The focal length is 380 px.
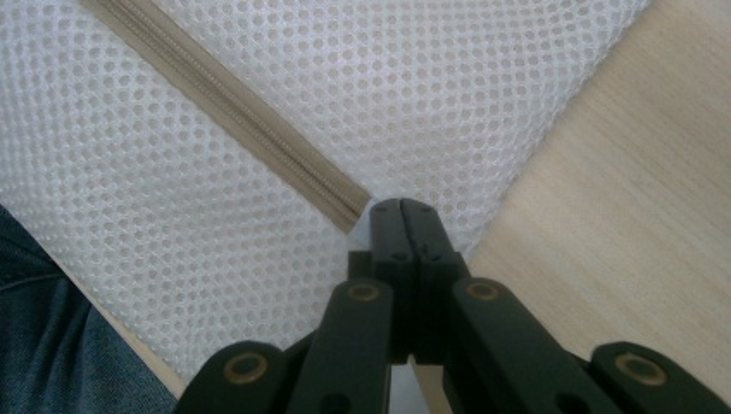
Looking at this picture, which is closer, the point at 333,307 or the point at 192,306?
the point at 333,307

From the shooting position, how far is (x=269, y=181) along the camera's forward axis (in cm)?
11.4

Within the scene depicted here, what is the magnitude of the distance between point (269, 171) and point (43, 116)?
76 mm

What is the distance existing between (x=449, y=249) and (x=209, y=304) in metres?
0.08

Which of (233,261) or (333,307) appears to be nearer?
(333,307)

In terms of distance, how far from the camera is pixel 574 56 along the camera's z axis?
110 mm

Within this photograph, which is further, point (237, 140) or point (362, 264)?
point (237, 140)

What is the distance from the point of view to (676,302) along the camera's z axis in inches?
4.16

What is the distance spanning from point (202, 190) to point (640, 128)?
132 mm

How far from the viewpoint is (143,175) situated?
0.12 metres

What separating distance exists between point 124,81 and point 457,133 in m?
0.10

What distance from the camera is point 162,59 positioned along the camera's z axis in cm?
11.9

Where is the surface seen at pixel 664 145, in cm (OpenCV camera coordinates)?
(8.7, -1.8, 10.8)

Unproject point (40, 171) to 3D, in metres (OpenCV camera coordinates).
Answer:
(-0.105, -0.011, 0.121)

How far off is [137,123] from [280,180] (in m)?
0.05

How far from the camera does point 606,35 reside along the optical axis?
109 mm

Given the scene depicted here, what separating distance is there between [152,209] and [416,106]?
8.8 cm

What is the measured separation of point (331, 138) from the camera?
113 millimetres

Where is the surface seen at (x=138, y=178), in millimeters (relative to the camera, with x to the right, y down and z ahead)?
(-71, -9, 117)

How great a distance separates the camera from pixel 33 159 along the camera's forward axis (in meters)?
0.12

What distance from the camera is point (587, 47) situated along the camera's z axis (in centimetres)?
11.0
